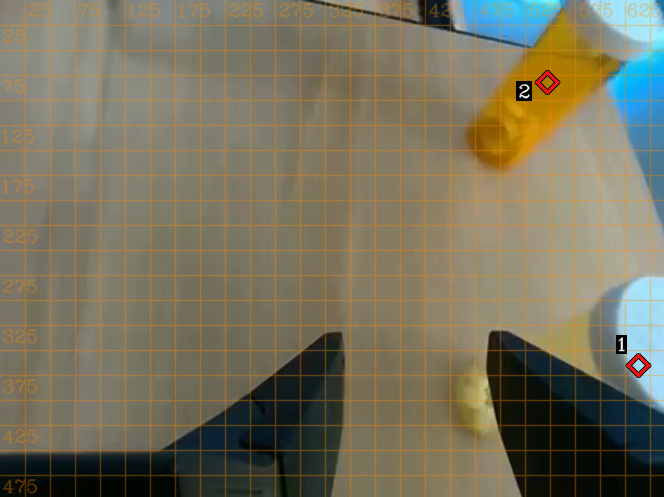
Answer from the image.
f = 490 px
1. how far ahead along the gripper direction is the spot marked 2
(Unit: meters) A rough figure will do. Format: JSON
{"answer_m": 0.06}
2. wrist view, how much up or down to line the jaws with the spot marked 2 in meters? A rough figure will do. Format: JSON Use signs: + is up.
{"up_m": 0.06}
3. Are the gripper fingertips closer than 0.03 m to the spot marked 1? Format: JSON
{"answer": false}
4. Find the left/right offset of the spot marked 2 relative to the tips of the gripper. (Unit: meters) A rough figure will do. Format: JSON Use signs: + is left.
{"left_m": -0.04}
